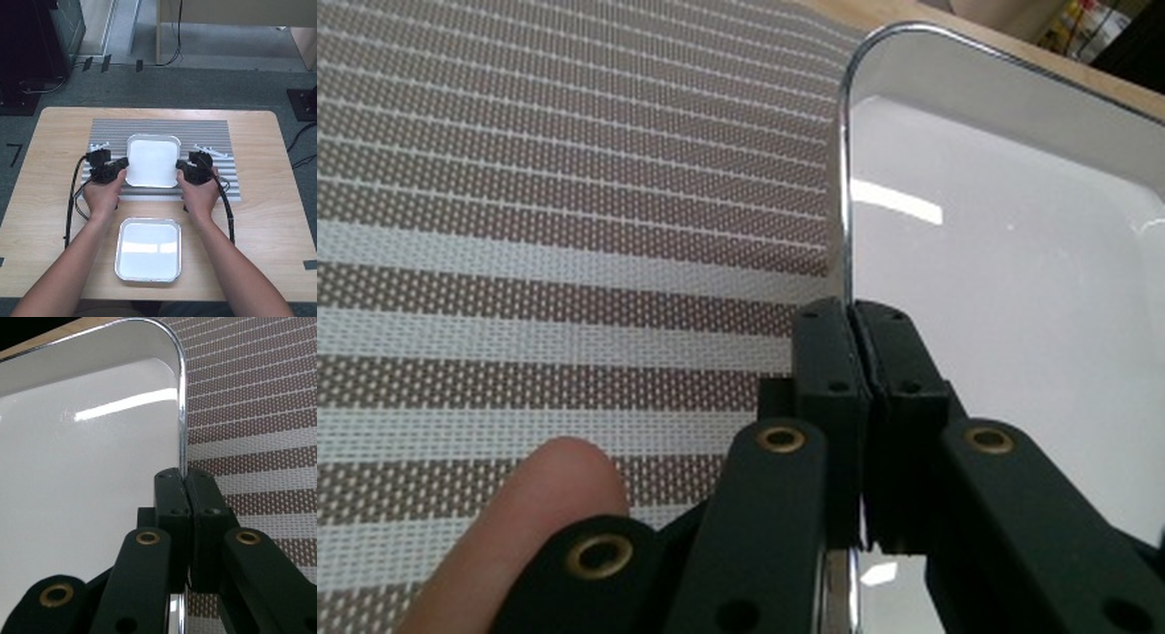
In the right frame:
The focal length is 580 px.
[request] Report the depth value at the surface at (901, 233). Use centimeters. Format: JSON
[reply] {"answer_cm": 16.5}
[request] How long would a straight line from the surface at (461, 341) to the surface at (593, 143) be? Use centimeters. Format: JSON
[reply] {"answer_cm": 7.4}
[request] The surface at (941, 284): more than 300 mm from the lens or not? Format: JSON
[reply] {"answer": false}
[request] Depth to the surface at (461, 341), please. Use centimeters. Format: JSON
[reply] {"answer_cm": 13.6}
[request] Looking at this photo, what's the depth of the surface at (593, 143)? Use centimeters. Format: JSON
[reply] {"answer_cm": 17.8}
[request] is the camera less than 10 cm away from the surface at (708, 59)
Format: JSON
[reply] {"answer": false}
